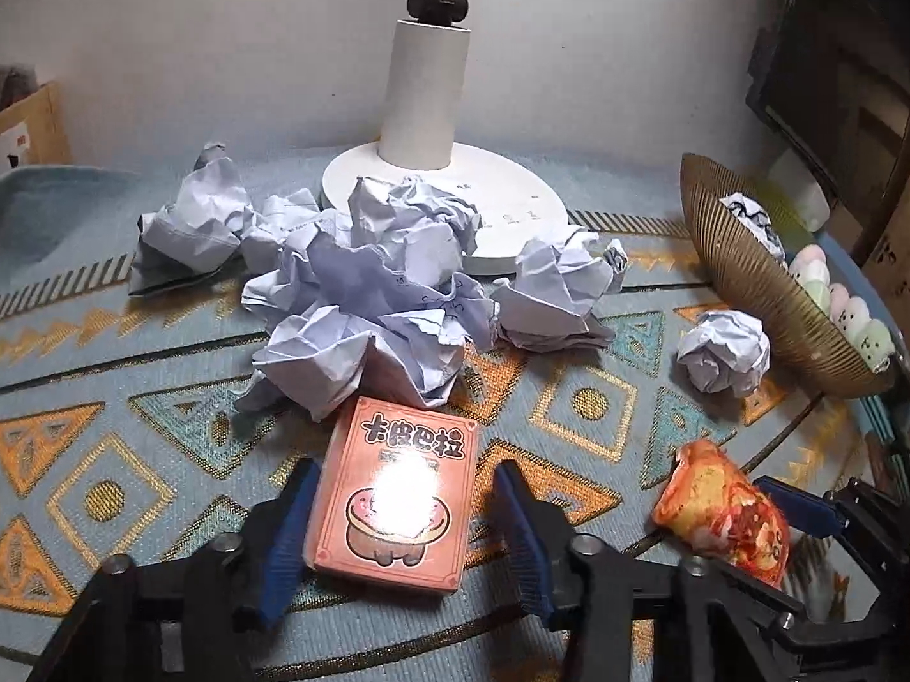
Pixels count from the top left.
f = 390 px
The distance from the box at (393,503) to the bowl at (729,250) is ten inches.
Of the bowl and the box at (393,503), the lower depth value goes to the box.
